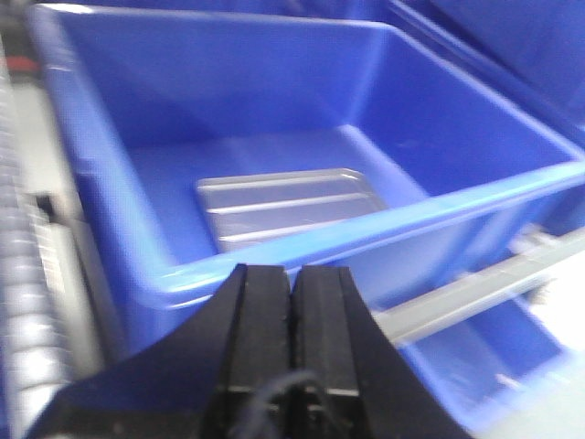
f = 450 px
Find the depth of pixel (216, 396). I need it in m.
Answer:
0.066 m
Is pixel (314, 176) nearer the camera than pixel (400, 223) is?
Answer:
nope
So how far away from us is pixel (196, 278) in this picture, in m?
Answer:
0.232 m
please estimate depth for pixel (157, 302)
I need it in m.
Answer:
0.227 m
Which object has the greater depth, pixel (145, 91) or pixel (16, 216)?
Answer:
pixel (145, 91)
